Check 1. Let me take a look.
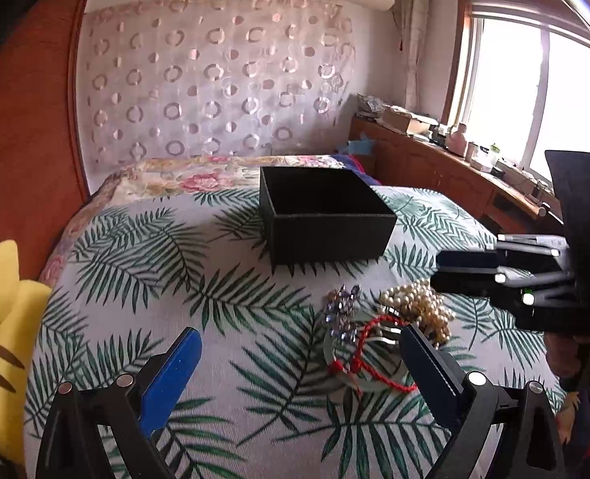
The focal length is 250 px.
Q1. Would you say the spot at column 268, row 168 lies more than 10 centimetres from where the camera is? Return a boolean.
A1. True

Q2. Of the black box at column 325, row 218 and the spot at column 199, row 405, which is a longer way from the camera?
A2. The black box at column 325, row 218 is farther.

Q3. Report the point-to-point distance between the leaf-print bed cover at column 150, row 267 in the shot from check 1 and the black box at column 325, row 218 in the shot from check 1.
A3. It's about 18.1 centimetres.

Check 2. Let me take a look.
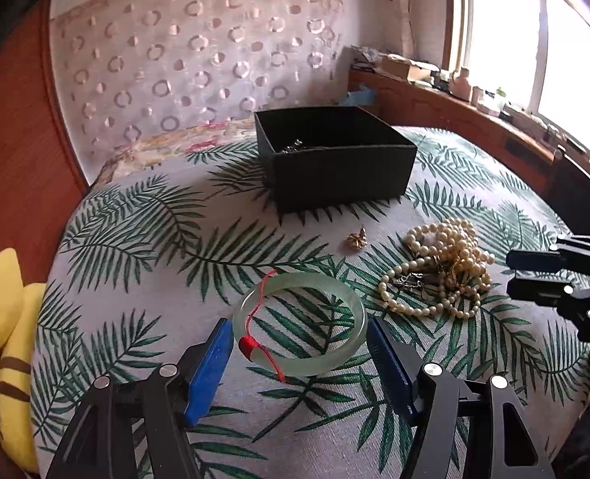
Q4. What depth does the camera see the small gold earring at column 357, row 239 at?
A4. Approximately 17.7 centimetres.

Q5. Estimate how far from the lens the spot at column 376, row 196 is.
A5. Close to 21.6 centimetres.

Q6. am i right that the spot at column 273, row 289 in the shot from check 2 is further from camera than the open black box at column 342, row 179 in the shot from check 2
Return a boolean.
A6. False

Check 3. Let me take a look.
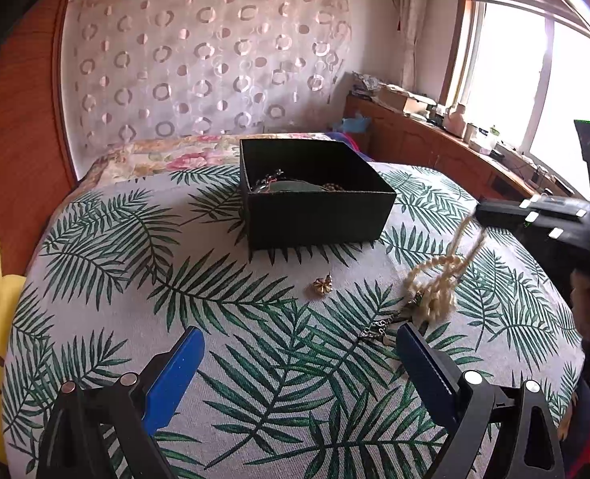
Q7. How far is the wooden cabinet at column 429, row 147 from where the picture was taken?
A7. Roughly 132.8 centimetres from the viewpoint.

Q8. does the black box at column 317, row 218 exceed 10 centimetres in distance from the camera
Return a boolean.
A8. True

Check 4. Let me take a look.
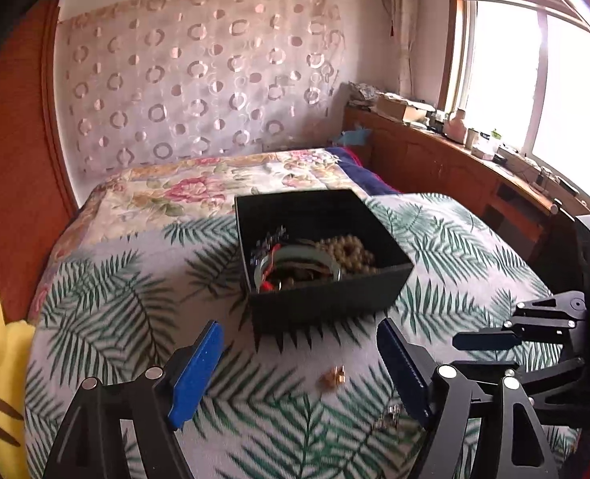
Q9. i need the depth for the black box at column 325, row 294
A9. Close to 16.4 centimetres.

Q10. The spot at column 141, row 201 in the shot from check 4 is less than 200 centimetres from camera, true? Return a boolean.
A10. True

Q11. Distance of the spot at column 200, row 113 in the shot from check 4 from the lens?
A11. Maybe 164.1 centimetres.

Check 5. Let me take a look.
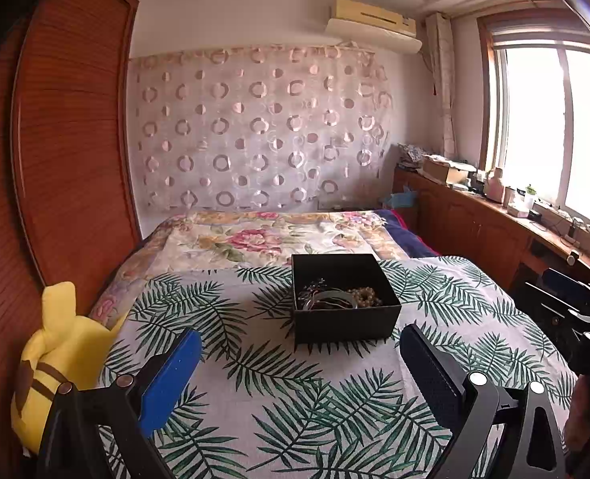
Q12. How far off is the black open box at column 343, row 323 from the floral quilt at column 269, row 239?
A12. Around 98.6 centimetres.

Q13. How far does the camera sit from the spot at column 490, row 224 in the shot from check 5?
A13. About 114.3 centimetres.

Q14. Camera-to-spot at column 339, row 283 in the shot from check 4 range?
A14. Looks like 16.0 centimetres.

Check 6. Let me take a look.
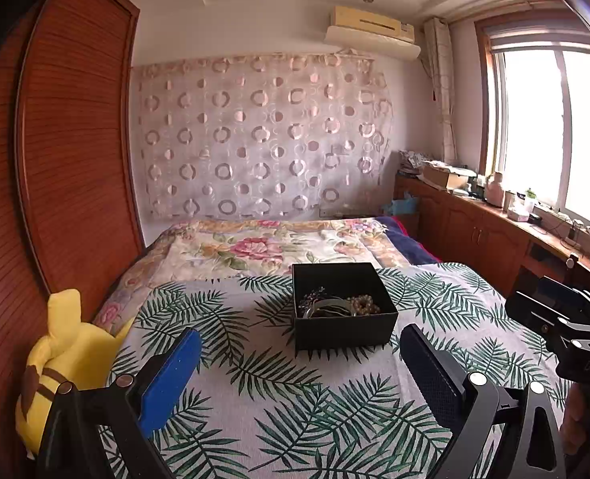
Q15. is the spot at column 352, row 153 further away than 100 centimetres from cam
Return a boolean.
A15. True

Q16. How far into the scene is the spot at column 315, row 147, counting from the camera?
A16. Estimated at 204.1 centimetres.

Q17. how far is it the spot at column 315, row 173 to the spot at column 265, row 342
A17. Roughly 198.5 centimetres.

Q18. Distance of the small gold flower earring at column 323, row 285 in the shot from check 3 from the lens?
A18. It's about 18.0 centimetres away.

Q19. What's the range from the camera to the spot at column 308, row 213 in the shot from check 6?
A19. The camera is 227.3 centimetres from the spot at column 308, row 213 in the shot from check 6.

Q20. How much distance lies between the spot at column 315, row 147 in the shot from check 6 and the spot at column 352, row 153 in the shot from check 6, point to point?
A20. Approximately 33.9 centimetres.

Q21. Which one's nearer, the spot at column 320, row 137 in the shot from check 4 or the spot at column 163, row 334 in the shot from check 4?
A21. The spot at column 163, row 334 in the shot from check 4.

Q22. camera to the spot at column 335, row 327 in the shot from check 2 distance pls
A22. About 13.5 centimetres.

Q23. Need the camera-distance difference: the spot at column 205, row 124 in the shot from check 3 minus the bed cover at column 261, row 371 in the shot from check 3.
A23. It's 164.7 centimetres farther away.

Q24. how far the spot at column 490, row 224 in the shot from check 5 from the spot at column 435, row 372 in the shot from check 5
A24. roughly 156.3 centimetres

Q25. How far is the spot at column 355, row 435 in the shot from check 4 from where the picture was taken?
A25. About 12.0 centimetres from the camera.

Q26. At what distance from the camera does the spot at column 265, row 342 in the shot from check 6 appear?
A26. I'd say 30.2 centimetres.

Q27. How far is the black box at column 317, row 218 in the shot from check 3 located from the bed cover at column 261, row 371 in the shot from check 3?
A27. Straight line: 12.2 centimetres.

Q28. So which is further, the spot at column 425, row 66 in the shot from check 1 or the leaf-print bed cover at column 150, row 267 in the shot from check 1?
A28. The spot at column 425, row 66 in the shot from check 1 is more distant.

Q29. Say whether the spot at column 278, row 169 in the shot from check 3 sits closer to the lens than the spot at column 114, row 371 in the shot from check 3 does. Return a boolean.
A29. False

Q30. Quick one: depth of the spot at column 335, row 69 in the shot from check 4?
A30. Roughly 174.0 centimetres from the viewpoint.

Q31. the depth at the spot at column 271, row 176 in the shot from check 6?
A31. About 209.8 centimetres.

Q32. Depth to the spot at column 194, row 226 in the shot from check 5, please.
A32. That's 127.8 centimetres.

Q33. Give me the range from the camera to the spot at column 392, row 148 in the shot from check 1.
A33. The depth is 170.9 centimetres.

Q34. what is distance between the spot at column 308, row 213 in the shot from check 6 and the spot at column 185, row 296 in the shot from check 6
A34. Close to 193.5 centimetres.

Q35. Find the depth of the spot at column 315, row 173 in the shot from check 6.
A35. The spot at column 315, row 173 in the shot from check 6 sits about 213.8 centimetres away.

